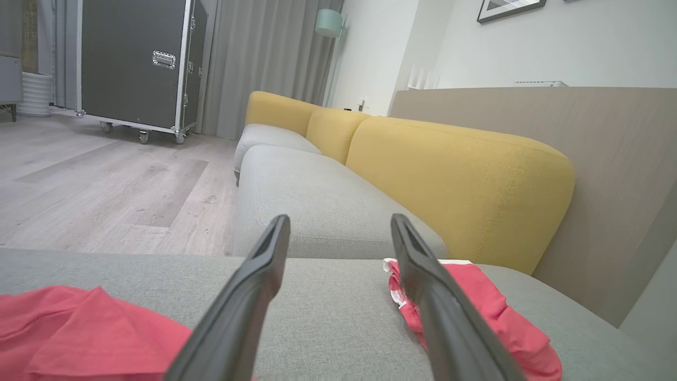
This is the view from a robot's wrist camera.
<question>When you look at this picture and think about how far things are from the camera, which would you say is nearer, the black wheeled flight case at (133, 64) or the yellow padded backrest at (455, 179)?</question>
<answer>The yellow padded backrest</answer>
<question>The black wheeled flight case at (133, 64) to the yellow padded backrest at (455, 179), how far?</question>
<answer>Approximately 2.38 m</answer>
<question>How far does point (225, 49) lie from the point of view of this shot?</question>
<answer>Approximately 2.90 m</answer>
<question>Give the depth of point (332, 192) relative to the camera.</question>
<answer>Approximately 0.80 m</answer>
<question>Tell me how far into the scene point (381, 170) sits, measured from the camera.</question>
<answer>Approximately 1.24 m</answer>
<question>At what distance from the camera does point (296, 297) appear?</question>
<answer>Approximately 0.31 m</answer>
